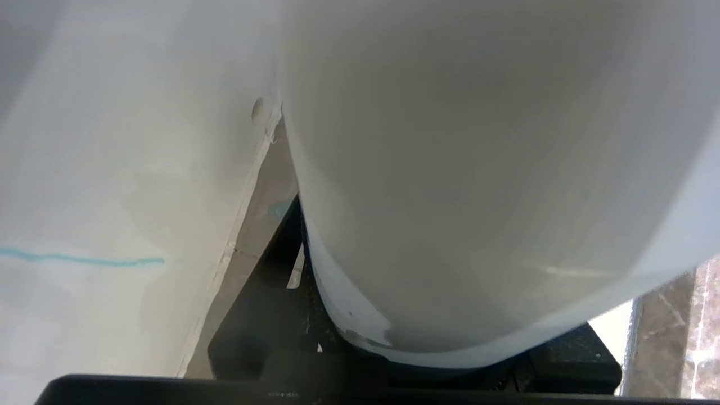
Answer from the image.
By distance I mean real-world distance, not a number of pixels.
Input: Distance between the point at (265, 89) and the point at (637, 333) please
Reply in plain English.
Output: Roughly 32.7 cm.
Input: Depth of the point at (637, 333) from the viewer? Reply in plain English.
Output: 26.7 cm, roughly.
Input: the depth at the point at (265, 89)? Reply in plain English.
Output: Approximately 25.3 cm.
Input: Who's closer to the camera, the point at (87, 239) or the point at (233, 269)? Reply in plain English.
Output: It's the point at (87, 239).
